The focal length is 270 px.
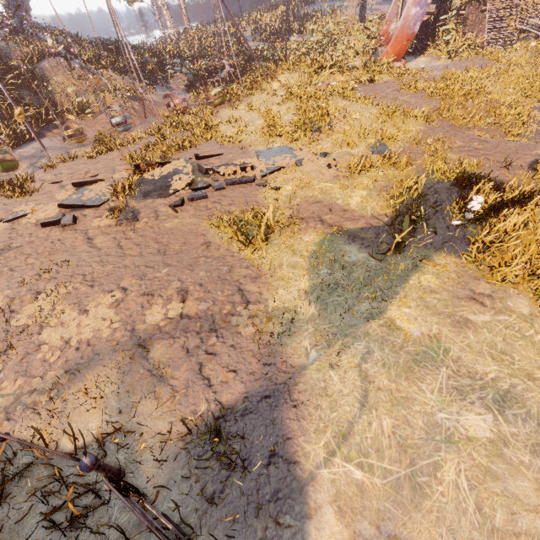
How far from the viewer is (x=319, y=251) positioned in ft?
20.1

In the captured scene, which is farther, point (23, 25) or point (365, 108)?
point (23, 25)

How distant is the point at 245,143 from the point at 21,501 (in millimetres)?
12520

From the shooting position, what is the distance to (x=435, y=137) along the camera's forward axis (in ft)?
31.6

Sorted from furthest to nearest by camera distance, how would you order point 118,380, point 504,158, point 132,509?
1. point 504,158
2. point 118,380
3. point 132,509

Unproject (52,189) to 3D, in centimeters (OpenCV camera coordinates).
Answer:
(-879, -326, 1092)

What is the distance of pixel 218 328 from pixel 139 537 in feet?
9.00

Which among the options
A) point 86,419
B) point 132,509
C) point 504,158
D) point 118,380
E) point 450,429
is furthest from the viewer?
point 504,158

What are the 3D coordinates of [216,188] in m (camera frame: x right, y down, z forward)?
(-1.83, -2.78, 9.22)

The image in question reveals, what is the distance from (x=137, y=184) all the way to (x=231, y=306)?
23.7 feet

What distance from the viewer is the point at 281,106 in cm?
1560

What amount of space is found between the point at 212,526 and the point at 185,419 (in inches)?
48.0

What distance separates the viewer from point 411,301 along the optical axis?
4871 mm

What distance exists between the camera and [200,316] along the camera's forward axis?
16.8ft

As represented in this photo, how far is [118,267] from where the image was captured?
6.41m

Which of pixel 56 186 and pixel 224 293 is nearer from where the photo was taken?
pixel 224 293

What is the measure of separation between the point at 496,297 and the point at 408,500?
3.63 meters

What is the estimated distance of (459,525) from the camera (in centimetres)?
288

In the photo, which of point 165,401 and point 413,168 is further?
point 413,168

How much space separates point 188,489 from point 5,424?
307 cm

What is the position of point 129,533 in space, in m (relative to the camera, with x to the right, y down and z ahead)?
(-1.59, 2.98, 3.05)

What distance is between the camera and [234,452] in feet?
10.5

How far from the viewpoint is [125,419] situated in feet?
12.8
